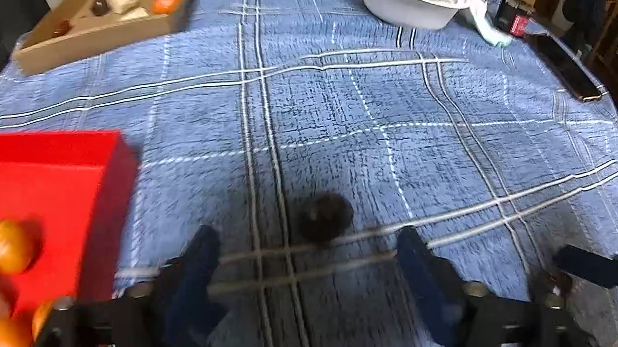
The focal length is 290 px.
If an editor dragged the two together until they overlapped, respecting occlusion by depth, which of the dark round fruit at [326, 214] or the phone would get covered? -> the phone
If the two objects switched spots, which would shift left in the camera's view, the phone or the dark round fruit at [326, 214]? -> the phone
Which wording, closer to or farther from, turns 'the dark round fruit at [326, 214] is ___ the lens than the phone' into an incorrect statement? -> farther from
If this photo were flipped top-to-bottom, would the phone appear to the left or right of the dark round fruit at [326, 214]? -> right
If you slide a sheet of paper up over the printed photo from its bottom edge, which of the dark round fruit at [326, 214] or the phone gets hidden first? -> the dark round fruit
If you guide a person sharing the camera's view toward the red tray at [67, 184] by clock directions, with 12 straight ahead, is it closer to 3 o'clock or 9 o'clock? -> 9 o'clock
